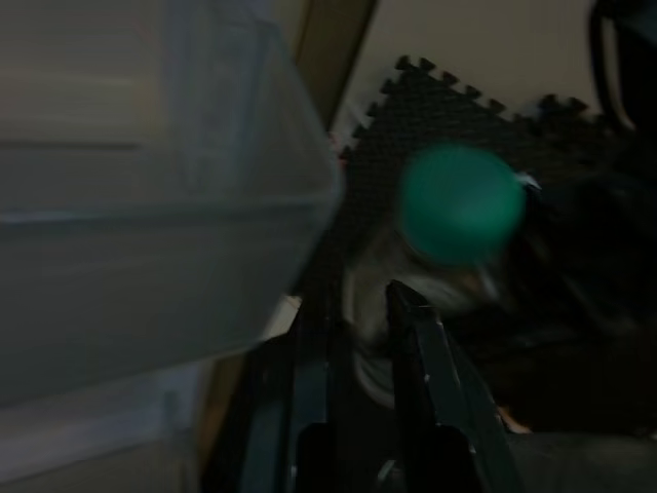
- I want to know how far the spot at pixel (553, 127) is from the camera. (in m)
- Close to 0.756 meters.
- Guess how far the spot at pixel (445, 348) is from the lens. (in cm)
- Maybe 8.0 centimeters.
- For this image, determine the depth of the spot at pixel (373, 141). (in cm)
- I'd estimate 83.2 centimeters.
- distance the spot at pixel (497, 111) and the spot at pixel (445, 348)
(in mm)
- Close to 810 millimeters.
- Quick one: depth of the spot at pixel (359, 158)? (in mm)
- Close to 837 millimeters.
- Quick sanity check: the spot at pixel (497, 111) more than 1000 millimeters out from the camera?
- No.
